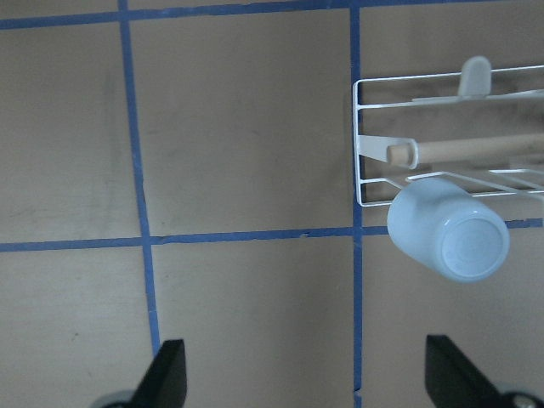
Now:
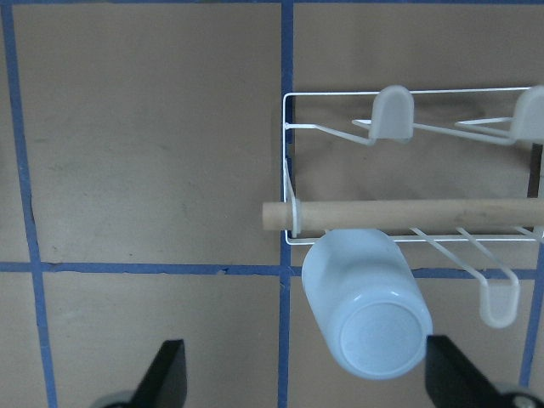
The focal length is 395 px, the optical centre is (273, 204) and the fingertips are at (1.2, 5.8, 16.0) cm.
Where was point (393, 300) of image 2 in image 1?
[479, 216]
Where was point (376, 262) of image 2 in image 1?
[458, 194]
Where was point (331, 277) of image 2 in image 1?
[425, 209]
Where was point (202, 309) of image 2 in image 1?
[288, 269]
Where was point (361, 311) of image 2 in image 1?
[456, 227]
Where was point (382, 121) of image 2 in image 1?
[468, 83]
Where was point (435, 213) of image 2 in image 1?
[514, 144]
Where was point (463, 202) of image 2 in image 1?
[532, 136]
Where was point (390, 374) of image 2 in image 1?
[481, 275]
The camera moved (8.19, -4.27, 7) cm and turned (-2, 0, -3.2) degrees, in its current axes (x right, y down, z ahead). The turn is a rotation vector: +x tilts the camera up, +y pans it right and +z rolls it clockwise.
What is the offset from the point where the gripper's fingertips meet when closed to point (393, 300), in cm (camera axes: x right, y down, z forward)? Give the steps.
In image 1: (479, 216)
Lens distortion: small
With the camera's turn undone = (479, 216) rotated by (2, 0, 3.2) degrees = (478, 214)
Disparity in y = 214 - 300 = -86 px
Pixels from centre = 214 - 204 = 10 px
Depth = (focal length * move down - pixels from centre * move ahead) / disparity = (395 * (-4.27) - 10 * 7) / (-86) = (-1686.65 - 70) / (-86) = -1756.65 / (-86) = 20.4 cm
Right of the camera = (x - centre x) * depth / focal length = (393 - 273) * 20.4 / 395 = 6.2 cm
Down from the camera = (y - centre y) * depth / focal length = (300 - 204) * 20.4 / 395 = 5.0 cm
From the fingertips = (right, down, depth) - fingertips = (6.2, 5.0, 20.4) - (1.2, 5.8, 16.0) = (5.0, -0.8, 4.4) cm
Between the fingers? no
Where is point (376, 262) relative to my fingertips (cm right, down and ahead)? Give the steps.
In image 1: (458, 194)
Lens distortion: small
With the camera's turn undone = (458, 194) rotated by (2, 0, 3.2) degrees = (459, 191)
Disparity in x = 459 - 376 = 83 px
Pixels from centre = 459 - 273 = 186 px
Depth = (focal length * move right - pixels from centre * move ahead) / disparity = (395 * 8.19 - 186 * 7) / 83 = (3235.05 - 1302) / 83 = 1933.05 / 83 = 23.3 cm
Right of the camera = (x - centre x) * depth / focal length = (376 - 273) * 23.3 / 395 = 6.1 cm
Down from the camera = (y - centre y) * depth / focal length = (262 - 204) * 23.3 / 395 = 3.4 cm
From the fingertips = (right, down, depth) - fingertips = (6.1, 3.4, 23.3) - (1.2, 5.8, 16.0) = (4.9, -2.4, 7.3) cm
Between the fingers? no
